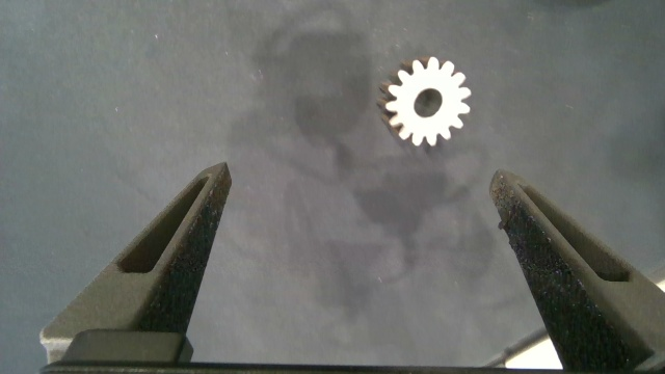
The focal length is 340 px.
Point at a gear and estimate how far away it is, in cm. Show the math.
Pixel: (423, 105)
Opposite edges: (396, 130), (459, 71)
Size in the image = sqrt((459 - 396)^2 + (130 - 71)^2) = 86 px
Actual size ≈ 4.2 cm
Distance = focal length * actual size / size in the image = 340 * 4.2 / 86 = 16.6 cm
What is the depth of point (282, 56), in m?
0.18
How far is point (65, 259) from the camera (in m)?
0.21
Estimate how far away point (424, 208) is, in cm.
21.7
